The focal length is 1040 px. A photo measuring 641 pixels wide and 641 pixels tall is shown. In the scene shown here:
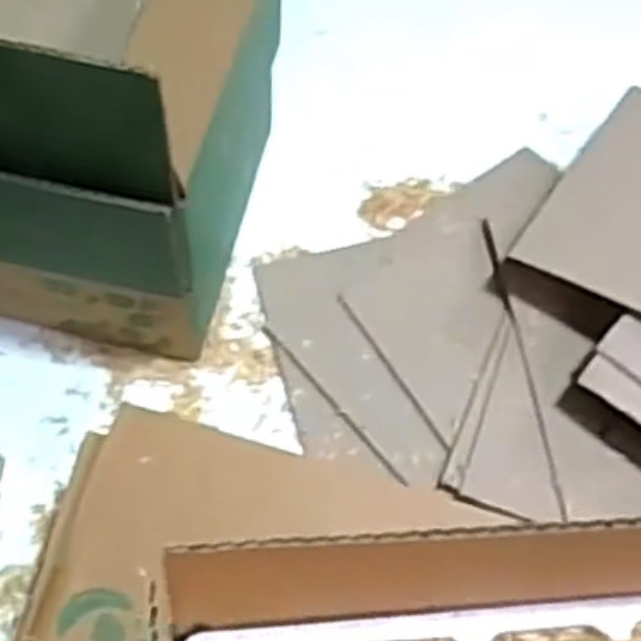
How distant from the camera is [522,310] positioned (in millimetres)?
680

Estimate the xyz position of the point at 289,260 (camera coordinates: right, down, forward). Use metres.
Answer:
(-0.022, -0.040, 0.709)

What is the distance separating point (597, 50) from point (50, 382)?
0.479 meters

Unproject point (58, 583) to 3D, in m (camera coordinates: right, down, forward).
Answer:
(-0.131, 0.132, 0.506)

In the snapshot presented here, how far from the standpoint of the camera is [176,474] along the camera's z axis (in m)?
0.537

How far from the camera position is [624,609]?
433 mm

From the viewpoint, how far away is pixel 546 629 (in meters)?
0.432

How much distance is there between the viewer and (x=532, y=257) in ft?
2.206

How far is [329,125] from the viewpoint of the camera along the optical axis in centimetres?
76.3

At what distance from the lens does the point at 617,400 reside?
0.617 metres

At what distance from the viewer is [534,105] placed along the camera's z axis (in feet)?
2.576

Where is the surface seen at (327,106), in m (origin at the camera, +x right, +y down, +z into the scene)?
(0.003, -0.155, 0.770)

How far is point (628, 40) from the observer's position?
0.823m

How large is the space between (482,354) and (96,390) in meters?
0.246
